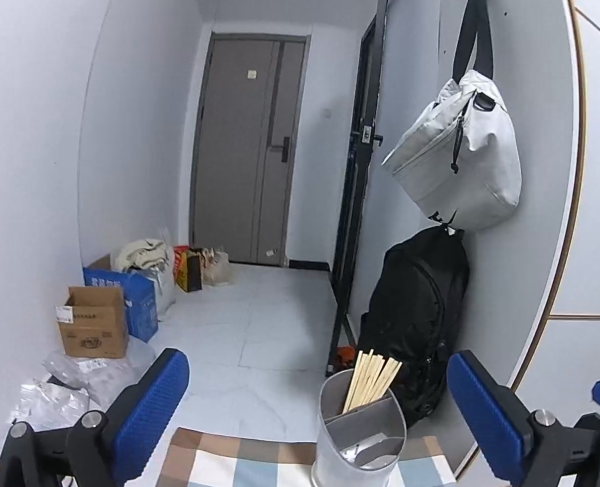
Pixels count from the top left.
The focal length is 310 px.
Which of these is closer to the viewer: the point at [464, 211] or the point at [495, 165]? The point at [495, 165]
Verify: the point at [254, 262] has smaller depth from the camera than the point at [326, 333]. Write 1 for yes and 0 for no. 0
How far away from the viewer does the point at [313, 127] sit? No need to be exact. Don't use digits. Two hundred thirty-nine centimetres
What's the z-distance of the point at [220, 351] from the camera? No need to be exact. Don't use digits. One hundred thirty-three centimetres
So how far away from us is the point at [131, 443] in this picture? No need to be exact. Don't use digits. Six centimetres
For the log: distance between the point at [313, 127] and the point at [326, 333]? No need to be exact. Don't use digits. One hundred sixty-four centimetres
